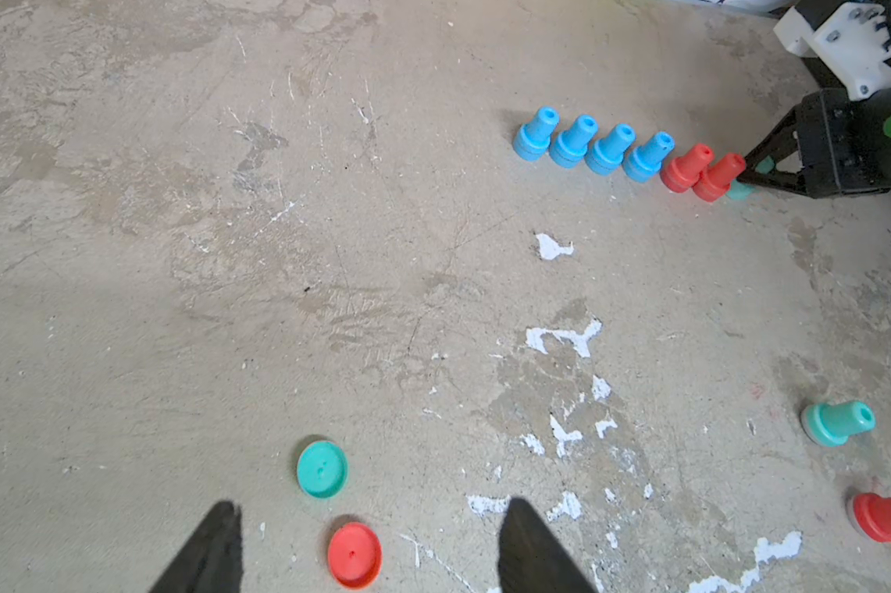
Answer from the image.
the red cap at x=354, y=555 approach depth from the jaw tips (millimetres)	101
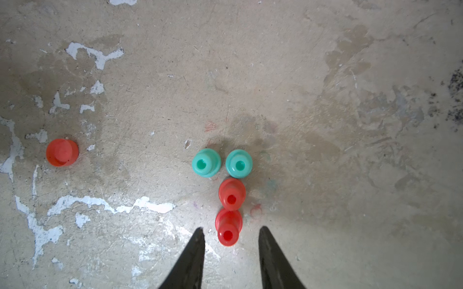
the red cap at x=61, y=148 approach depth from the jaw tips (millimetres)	81
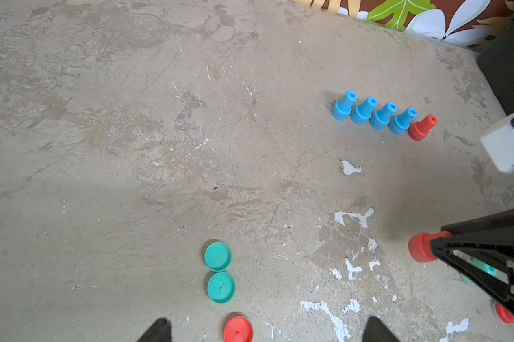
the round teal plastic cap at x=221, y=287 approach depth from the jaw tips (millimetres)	124
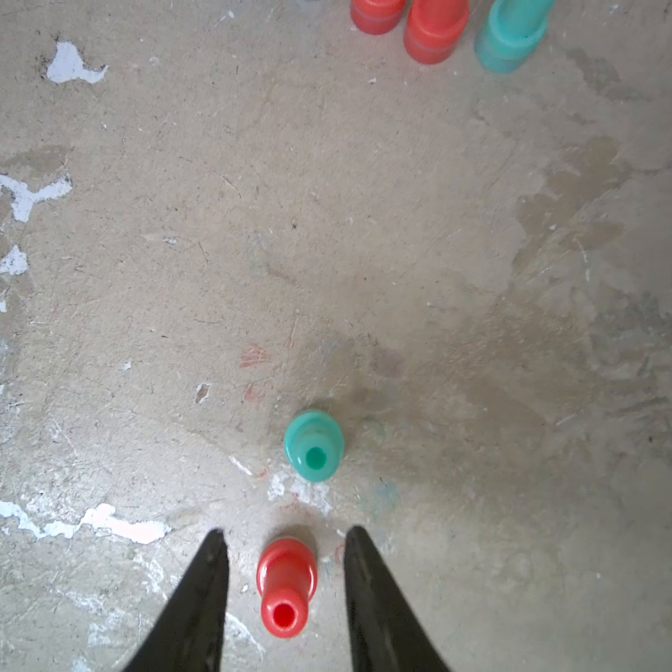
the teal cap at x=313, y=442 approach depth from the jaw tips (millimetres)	46
